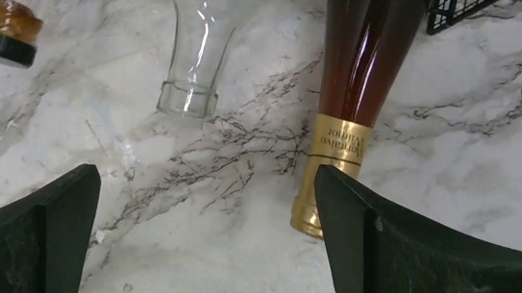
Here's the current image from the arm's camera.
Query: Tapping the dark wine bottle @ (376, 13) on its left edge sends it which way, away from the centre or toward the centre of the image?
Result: away from the centre
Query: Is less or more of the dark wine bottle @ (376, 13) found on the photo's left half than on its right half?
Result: less
